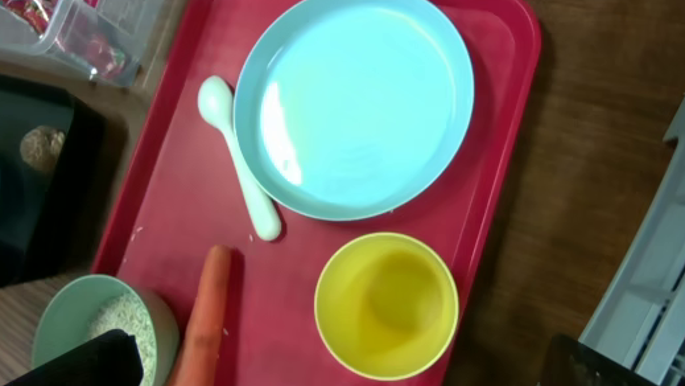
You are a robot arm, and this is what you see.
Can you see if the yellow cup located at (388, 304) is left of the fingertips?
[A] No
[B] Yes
A
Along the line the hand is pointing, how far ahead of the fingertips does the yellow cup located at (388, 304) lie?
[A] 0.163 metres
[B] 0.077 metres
A
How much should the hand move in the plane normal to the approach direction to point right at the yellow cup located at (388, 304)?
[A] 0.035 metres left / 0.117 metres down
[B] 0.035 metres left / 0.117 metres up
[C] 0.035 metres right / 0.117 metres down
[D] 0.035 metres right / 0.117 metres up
C
